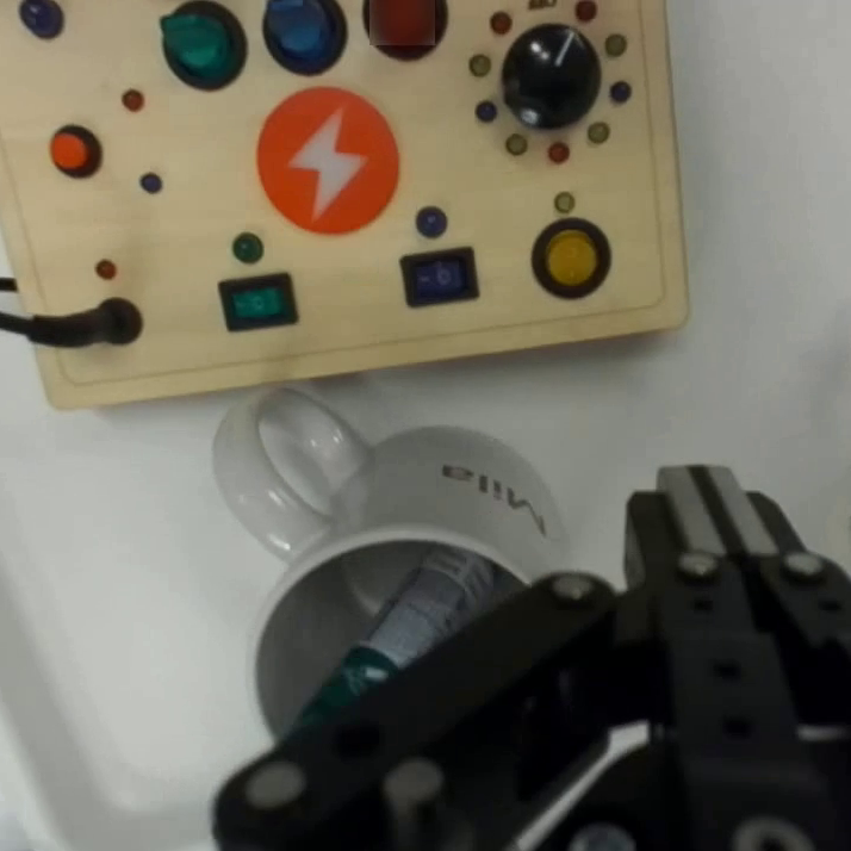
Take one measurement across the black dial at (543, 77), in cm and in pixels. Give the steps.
True size ≈ 2.7 cm
Opposite edges: (501, 77), (601, 77)
Size in pixels = 601 − 501 = 100 px
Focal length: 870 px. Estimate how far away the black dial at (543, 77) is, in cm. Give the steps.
Depth = focal length × true size ÷ size in pixels = 870 × 2.7 ÷ 100 = 23.5 cm
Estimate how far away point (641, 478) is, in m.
0.300
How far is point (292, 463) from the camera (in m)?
0.280
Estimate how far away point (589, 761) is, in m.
0.120
